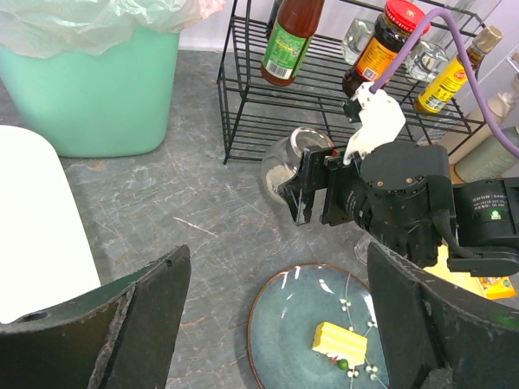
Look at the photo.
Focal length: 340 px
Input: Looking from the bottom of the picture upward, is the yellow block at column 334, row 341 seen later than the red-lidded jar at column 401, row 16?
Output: No.
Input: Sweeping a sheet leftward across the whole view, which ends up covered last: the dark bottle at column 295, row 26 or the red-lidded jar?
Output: The dark bottle.
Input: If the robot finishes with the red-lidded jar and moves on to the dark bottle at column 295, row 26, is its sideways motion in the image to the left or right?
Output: Left.
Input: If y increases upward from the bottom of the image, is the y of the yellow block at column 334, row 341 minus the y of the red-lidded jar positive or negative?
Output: Negative.
